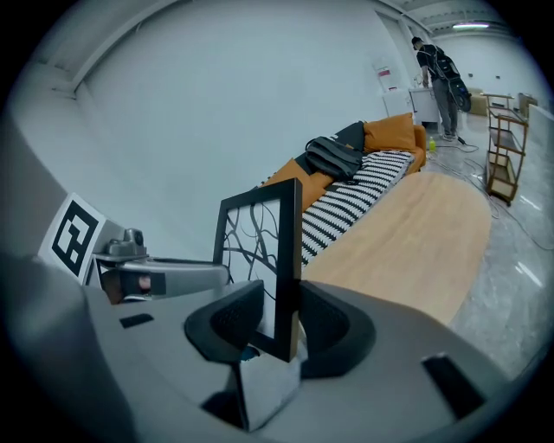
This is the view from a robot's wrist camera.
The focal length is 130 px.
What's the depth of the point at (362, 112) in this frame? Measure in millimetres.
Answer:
It's roughly 1075 millimetres from the lens.
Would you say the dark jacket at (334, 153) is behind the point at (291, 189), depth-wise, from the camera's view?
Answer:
yep
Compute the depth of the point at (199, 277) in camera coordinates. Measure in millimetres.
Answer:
Roughly 99 millimetres from the viewpoint.
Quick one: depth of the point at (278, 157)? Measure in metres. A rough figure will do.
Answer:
I'd say 1.04 metres.
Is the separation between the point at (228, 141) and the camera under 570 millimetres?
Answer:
nope
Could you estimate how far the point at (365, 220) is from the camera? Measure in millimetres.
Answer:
I'd estimate 518 millimetres.
